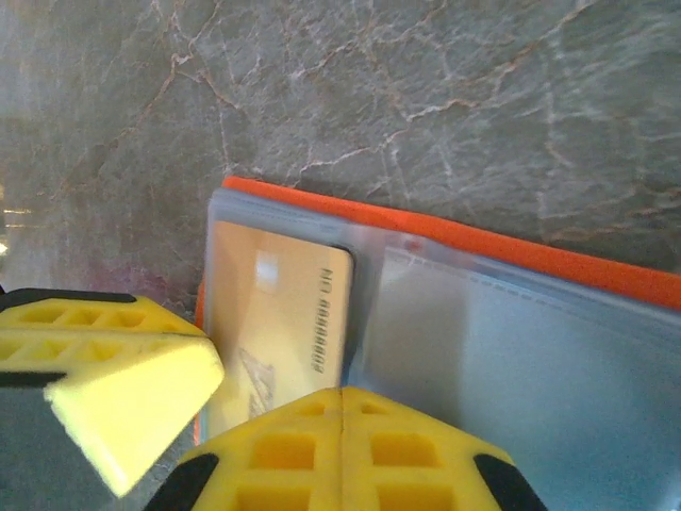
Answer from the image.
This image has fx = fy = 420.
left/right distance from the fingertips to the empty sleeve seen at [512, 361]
3.1 cm right.
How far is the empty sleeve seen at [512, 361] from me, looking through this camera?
About 7.9 cm.
